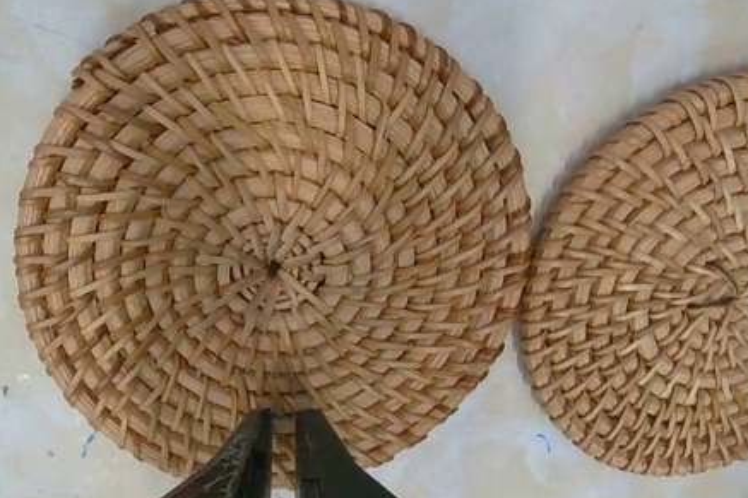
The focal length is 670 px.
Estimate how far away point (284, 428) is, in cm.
15.0
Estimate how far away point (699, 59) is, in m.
0.14
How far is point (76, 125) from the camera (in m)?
0.12
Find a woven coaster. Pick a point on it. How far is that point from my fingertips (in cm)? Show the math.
Where the fingertips would meet: at (280, 418), depth ≈ 14.9 cm
Woven coaster: at (276, 206), depth ≈ 13.5 cm
Forward = object depth − fingertip depth = 13.5 − 14.9 = -1.4 cm
Right of the fingertips ≈ -0.1 cm
Down from the fingertips ≈ -4.4 cm
Straight-line distance = √(forward² + right² + down²) = √((-1.4)² + (-0.1)² + (-4.4)²) = 4.6 cm
